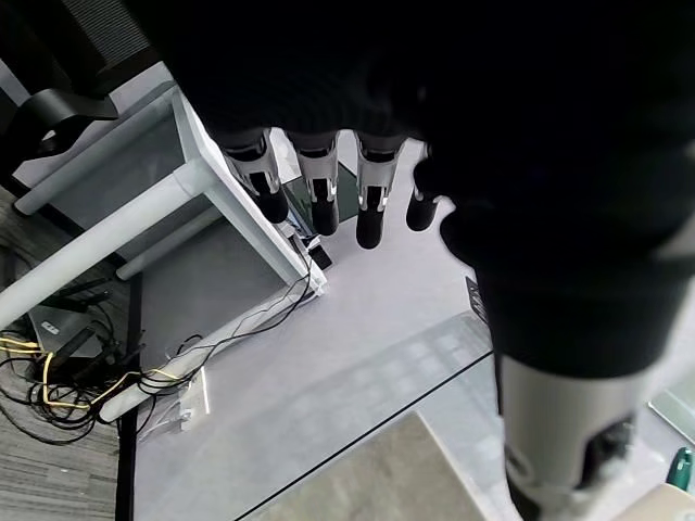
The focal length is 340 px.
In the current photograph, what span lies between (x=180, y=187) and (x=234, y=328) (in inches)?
15.08

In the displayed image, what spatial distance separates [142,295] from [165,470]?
636 mm

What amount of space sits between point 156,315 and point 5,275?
0.366m

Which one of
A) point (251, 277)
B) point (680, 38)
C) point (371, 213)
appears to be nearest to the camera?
point (680, 38)

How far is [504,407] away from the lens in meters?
0.081

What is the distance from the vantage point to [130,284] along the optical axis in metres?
1.230

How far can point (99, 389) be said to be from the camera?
0.883 meters

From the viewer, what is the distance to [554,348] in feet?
0.204

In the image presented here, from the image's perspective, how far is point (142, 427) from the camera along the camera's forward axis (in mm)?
860

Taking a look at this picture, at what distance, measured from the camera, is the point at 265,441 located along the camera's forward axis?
0.731m

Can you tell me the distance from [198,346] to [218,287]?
244 mm

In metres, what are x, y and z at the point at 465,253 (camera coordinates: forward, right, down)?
(0.063, 0.020, -0.005)

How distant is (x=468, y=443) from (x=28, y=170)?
1444 mm

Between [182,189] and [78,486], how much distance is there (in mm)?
690

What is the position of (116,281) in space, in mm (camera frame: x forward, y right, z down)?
(1172, -826, -2)

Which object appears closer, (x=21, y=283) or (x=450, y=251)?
(x=450, y=251)

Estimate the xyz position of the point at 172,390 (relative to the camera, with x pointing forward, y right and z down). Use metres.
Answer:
(0.898, -0.485, 0.286)

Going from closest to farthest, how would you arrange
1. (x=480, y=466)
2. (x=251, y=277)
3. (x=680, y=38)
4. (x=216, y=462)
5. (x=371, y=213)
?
(x=680, y=38) < (x=371, y=213) < (x=480, y=466) < (x=216, y=462) < (x=251, y=277)

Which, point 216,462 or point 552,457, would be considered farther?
point 216,462

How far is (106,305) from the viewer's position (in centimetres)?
105.9

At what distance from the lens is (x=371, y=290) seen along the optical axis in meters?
0.902

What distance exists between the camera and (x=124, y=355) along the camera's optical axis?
960 mm

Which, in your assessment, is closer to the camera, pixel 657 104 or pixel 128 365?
pixel 657 104
